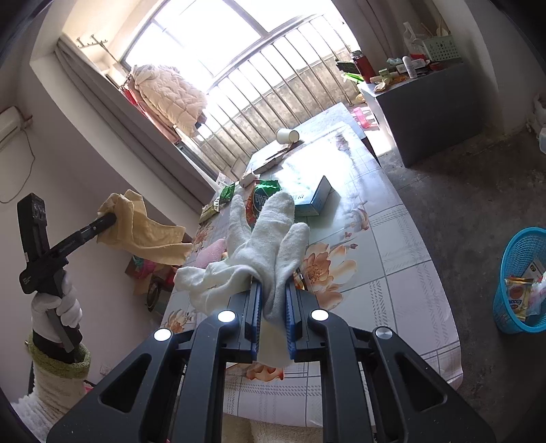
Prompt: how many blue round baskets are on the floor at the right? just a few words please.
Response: just one

Prompt: How far do you reckon the spot at pixel (240,49) is from the cloth @ (143,232) (centimeters)? Round it.
Response: Close to 213 centimeters.

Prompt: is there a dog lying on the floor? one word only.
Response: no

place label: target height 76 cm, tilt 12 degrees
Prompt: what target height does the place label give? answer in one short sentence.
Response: the target height is 76 cm.

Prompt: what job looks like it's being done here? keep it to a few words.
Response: handling white cloth

